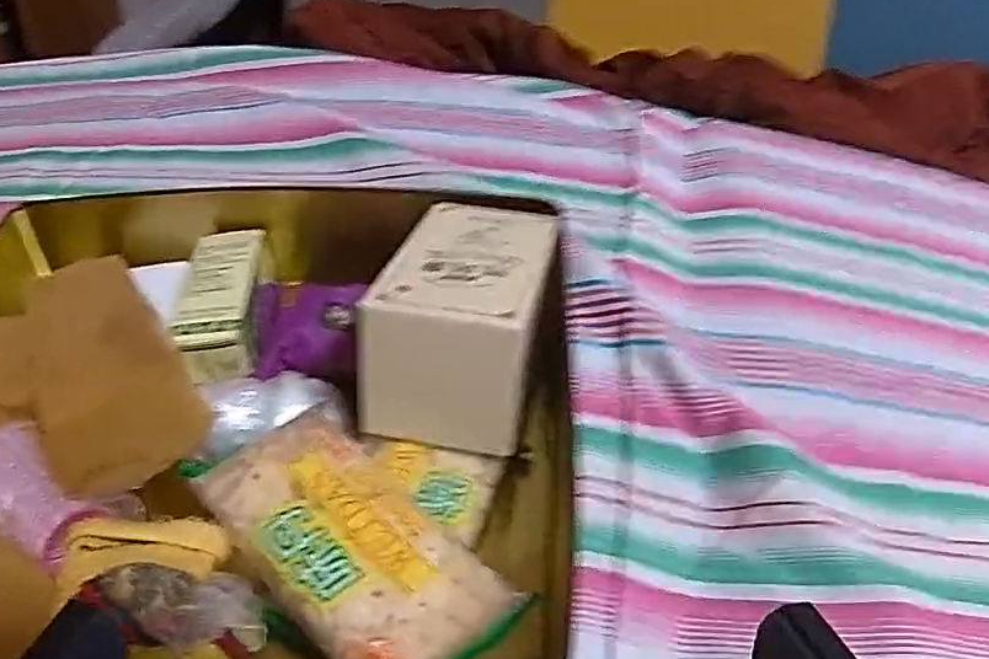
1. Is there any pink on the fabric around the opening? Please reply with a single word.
Yes
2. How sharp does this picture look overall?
Somewhat blurry
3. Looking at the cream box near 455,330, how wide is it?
approx. 5.5 cm
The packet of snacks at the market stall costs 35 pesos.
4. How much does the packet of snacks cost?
35 pesos
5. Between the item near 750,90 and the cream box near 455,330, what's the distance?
approx. 38.2 cm
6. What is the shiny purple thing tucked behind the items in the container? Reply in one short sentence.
It looks like a purple packet or pouch.
